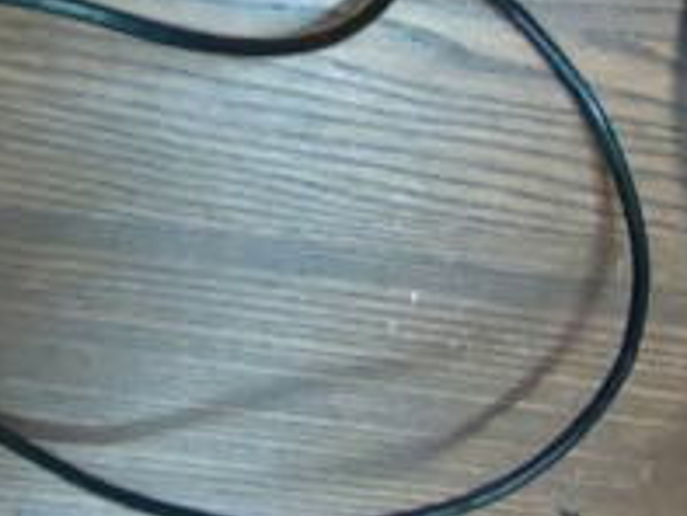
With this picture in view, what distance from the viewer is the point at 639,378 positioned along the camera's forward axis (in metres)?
0.372

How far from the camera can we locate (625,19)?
347mm

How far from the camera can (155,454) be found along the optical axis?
1.117 ft

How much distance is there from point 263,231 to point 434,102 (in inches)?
2.47

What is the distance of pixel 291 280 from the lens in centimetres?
33.9

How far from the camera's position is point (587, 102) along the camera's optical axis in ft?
1.138

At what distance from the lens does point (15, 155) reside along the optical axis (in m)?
0.313

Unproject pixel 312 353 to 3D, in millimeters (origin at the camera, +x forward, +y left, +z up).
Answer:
(345, 11, -29)

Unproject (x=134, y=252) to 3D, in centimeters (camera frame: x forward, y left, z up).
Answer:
(32.7, 6.2, 0.2)

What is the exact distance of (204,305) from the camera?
1.097 feet

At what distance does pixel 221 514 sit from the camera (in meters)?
0.349

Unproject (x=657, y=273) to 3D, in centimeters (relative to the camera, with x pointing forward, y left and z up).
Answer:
(36.6, -9.5, -0.4)

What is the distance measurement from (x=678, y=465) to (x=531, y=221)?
0.096 metres

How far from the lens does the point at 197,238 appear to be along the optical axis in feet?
1.083

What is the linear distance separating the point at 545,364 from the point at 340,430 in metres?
0.067

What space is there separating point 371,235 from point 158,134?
7.0cm
